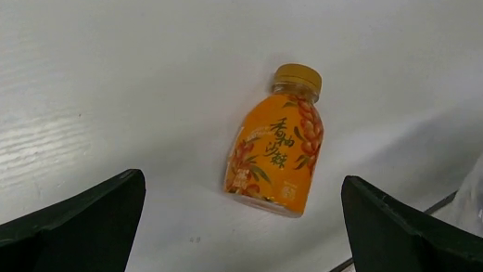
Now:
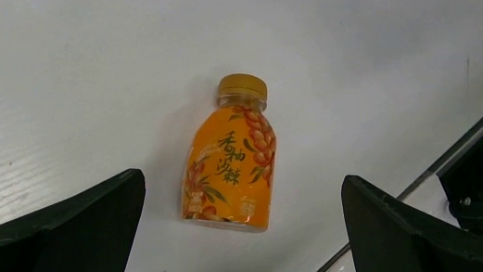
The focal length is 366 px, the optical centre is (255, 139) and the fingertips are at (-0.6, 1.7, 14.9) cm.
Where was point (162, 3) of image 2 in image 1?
out of view
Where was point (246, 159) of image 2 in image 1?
[294, 146]
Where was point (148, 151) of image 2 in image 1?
[201, 124]
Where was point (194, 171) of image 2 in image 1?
[242, 149]
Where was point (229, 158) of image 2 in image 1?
[279, 142]
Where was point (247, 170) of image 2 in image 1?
[294, 156]
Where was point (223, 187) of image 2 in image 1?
[269, 168]
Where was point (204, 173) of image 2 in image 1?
[252, 152]
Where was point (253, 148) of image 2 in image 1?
[302, 137]
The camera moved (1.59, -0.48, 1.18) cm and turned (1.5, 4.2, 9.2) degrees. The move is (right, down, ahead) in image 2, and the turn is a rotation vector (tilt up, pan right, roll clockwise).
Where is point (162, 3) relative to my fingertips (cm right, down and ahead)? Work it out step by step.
Match in image 1: out of view, so can't triangulate
Depth ≈ 29.9 cm
Right of the camera = (x - centre x) × depth / focal length = (162 - 255) × 29.9 / 366 = -7.6 cm
Down from the camera = (y - centre y) × depth / focal length = (3 - 139) × 29.9 / 366 = -11.1 cm
From the fingertips = (right, down, depth) - fingertips = (-7.6, -11.1, 29.9) - (-0.6, 1.7, 14.9) = (-7.0, -12.8, 15.0) cm
Would the fingertips close on that exact spot? no
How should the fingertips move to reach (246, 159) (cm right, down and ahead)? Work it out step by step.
Match in image 1: (294, 146)
Lens distortion: small
With the camera's turn undone = (294, 146) rotated by (-1.5, -4.2, -9.2) degrees = (269, 151)
Disparity in x = 269 - 246 = 23 px
Pixels from centre = 269 - 255 = 14 px
Depth = (focal length × move right - pixels from centre × move ahead) / disparity = (366 × 1.59 - 14 × 1.18) / 23 = (581.94 - 16.52) / 23 = 565.42 / 23 = 24.6 cm
Right of the camera = (x - centre x) × depth / focal length = (246 - 255) × 24.6 / 366 = -0.6 cm
Down from the camera = (y - centre y) × depth / focal length = (159 - 139) × 24.6 / 366 = 1.3 cm
From the fingertips = (right, down, depth) - fingertips = (-0.6, 1.3, 24.6) - (-0.6, 1.7, 14.9) = (0.0, -0.4, 9.7) cm
Would the fingertips close on that exact spot? no
